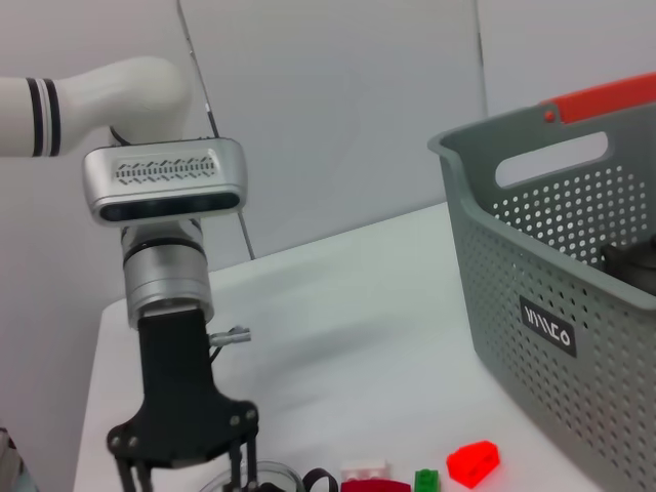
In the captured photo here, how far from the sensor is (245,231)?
0.907m

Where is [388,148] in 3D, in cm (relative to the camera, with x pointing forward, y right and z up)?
(90.5, 7.9, 14.6)

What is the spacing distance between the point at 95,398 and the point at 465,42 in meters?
0.658

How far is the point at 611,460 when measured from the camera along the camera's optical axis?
369 mm

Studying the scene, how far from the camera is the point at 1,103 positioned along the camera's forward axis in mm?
419

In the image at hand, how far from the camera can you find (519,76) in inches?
35.41

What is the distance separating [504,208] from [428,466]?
0.234 m

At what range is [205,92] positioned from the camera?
0.823m

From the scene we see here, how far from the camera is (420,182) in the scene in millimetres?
935

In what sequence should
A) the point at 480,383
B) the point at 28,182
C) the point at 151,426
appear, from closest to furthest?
the point at 151,426 < the point at 480,383 < the point at 28,182

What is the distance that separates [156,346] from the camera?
40.3 cm

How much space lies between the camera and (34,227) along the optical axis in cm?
83.1

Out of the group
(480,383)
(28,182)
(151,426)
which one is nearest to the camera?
(151,426)

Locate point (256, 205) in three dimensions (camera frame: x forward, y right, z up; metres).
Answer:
(0.894, -0.112, 0.062)

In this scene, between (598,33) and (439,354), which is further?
(598,33)

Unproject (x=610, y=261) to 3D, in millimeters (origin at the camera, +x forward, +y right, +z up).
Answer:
(572, 252, -13)

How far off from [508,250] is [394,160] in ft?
1.720

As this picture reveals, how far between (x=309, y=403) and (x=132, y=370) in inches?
9.43

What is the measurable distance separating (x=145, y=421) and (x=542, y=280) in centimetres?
25.4

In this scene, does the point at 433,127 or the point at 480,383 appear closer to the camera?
the point at 480,383

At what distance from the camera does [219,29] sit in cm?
79.8

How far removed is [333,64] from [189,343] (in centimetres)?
54.4
